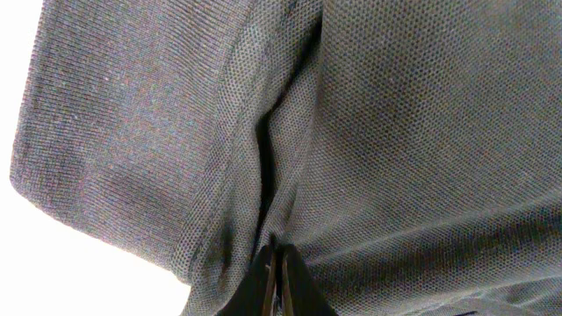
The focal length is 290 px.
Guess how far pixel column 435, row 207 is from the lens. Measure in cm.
8.8 cm
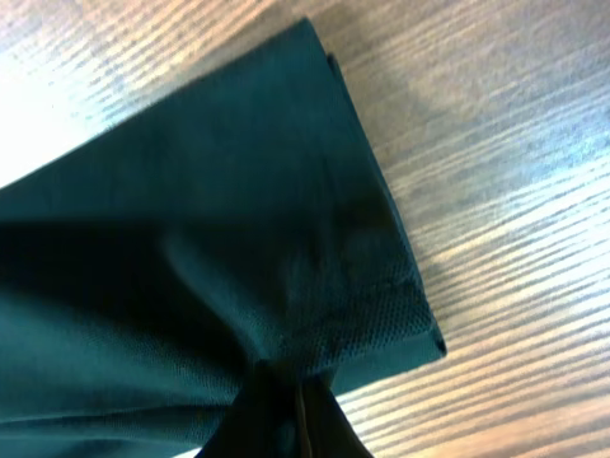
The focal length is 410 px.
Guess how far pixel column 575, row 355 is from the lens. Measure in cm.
19.9 cm
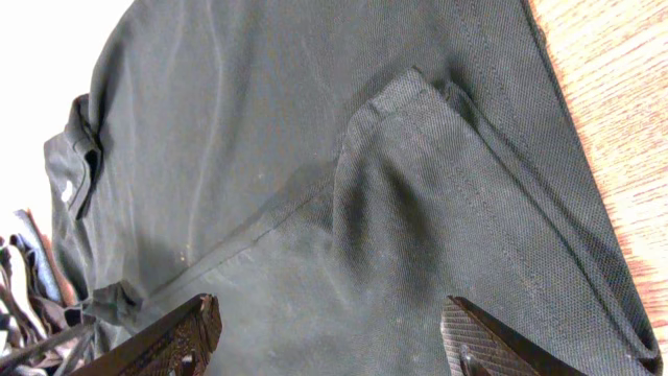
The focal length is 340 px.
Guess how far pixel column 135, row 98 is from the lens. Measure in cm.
29.8 cm
